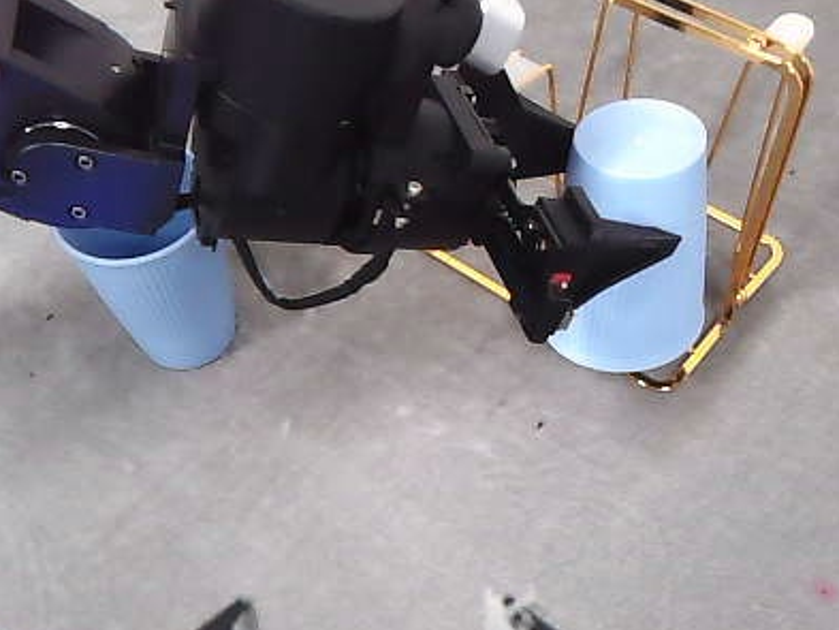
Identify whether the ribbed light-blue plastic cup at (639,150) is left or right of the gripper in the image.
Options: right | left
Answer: right
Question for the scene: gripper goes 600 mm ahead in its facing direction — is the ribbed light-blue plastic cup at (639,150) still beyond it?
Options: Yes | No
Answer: No
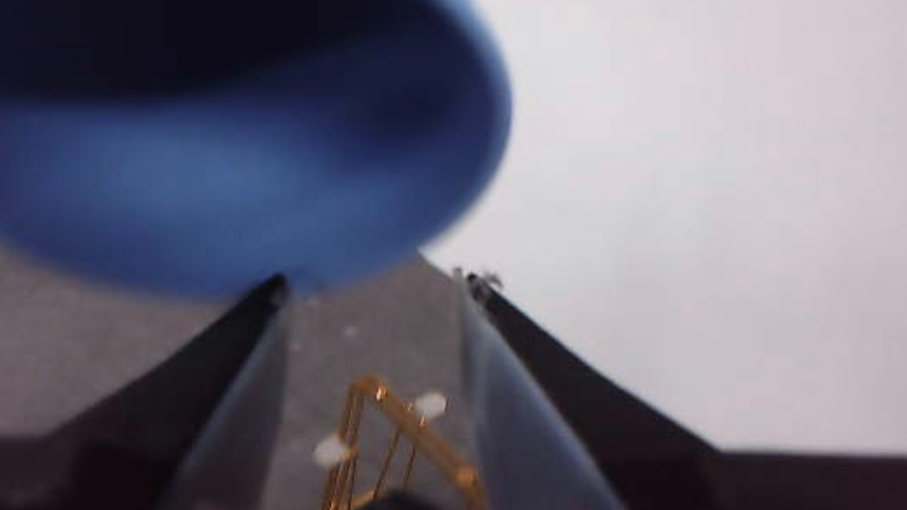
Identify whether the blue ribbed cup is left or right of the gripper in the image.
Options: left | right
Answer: left
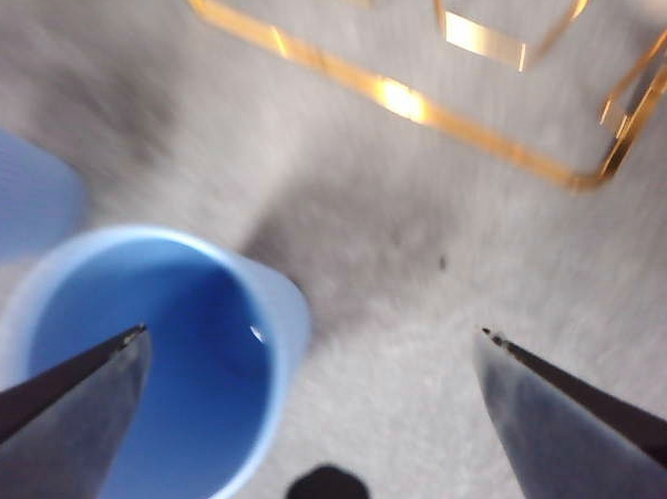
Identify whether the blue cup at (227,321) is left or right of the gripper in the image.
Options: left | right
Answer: left
